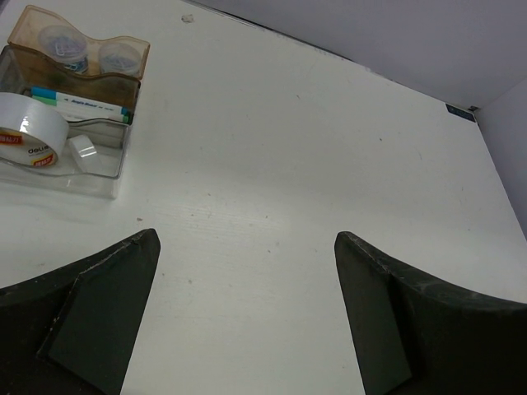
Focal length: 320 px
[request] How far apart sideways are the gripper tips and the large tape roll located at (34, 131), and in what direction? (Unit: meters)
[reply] left by 0.234
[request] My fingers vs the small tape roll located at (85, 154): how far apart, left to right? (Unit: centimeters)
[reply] left by 20.6
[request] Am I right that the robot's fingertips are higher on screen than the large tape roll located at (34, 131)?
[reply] no
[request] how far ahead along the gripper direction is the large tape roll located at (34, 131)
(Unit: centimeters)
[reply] 19.0
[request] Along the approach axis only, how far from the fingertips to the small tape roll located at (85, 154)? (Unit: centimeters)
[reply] 20.8
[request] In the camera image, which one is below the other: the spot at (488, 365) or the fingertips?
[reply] the spot at (488, 365)
